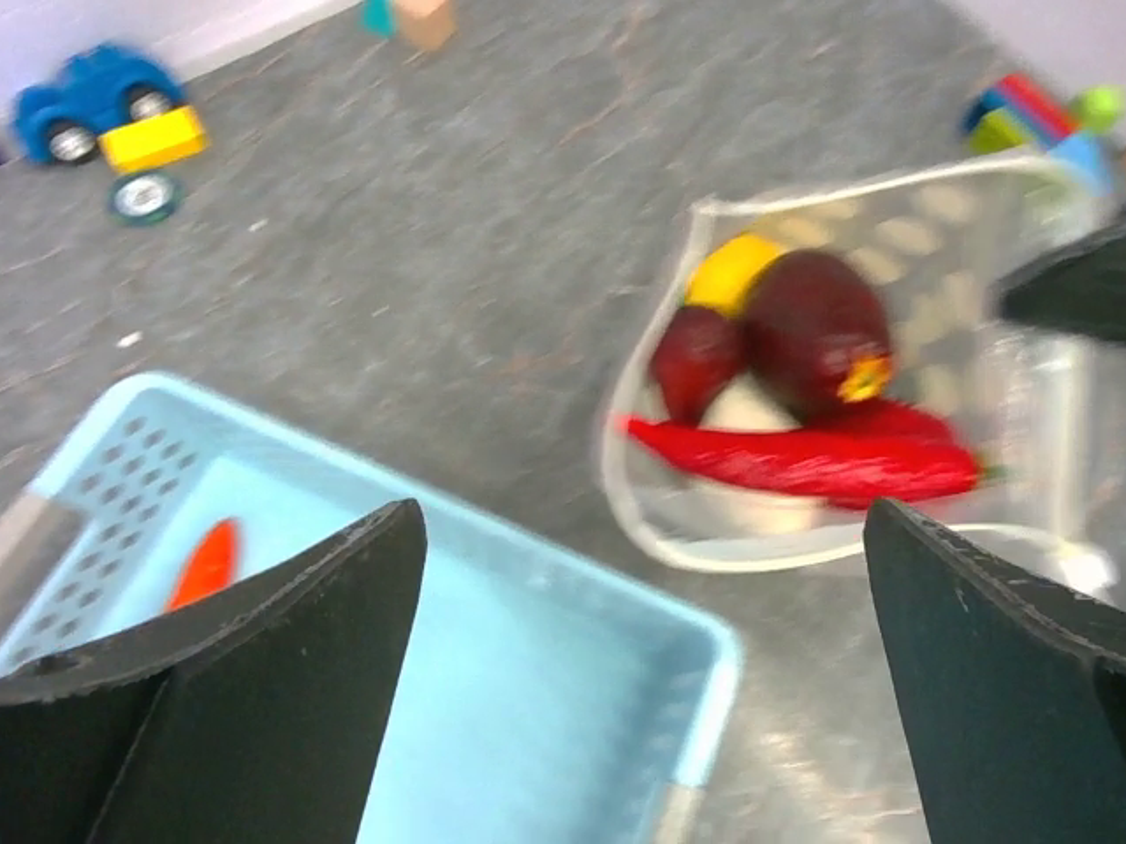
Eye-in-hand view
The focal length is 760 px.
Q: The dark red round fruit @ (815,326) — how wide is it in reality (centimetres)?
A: 6.5 cm
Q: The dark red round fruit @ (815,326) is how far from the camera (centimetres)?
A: 33.2 cm
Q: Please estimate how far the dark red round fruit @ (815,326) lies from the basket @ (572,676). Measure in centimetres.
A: 20.9 cm
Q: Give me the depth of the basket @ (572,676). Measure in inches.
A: 15.0 in
